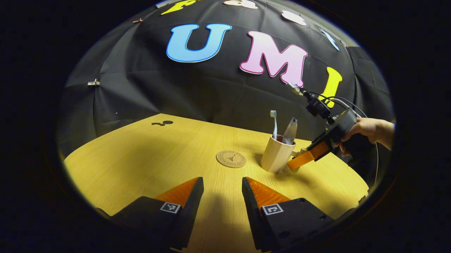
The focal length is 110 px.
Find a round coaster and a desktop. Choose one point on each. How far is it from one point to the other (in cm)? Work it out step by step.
Round coaster: pixel (231, 159), depth ≈ 31.2 cm
Desktop: pixel (148, 158), depth ≈ 23.5 cm
Difference across the image ≈ 21.8 cm
Depth difference = 31.2 - 23.5 = 7.7 cm
Total distance = sqrt(difference across the image^2 + depth difference^2) = sqrt(21.8^2 + 7.7^2) = 23.1 cm
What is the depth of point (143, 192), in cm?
13.5
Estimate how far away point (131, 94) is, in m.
0.445
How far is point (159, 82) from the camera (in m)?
0.471
